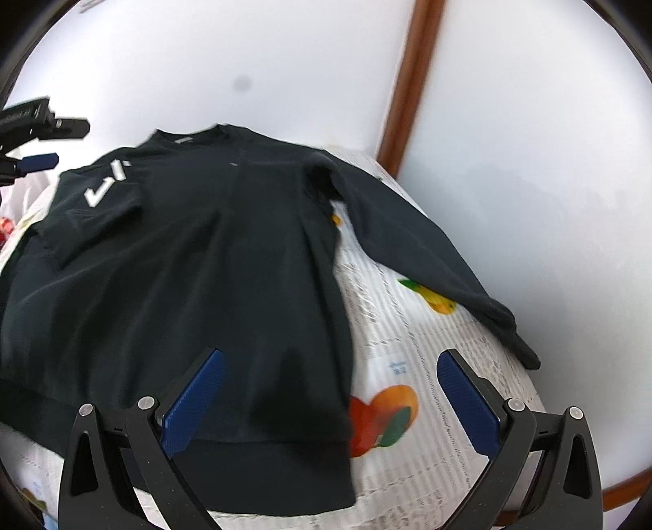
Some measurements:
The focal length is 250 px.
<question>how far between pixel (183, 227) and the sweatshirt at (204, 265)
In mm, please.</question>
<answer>About 72 mm.</answer>
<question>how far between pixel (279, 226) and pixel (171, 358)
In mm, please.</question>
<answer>About 176 mm.</answer>
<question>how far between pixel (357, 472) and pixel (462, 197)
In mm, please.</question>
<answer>About 491 mm.</answer>
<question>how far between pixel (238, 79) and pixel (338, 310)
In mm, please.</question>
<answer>About 603 mm.</answer>
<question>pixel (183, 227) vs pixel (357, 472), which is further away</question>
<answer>Pixel (183, 227).</answer>
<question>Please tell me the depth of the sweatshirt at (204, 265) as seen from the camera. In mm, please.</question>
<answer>About 218 mm.</answer>
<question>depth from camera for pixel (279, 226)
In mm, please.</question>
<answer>About 271 mm.</answer>
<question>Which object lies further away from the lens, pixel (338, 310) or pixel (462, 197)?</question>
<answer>Pixel (462, 197).</answer>
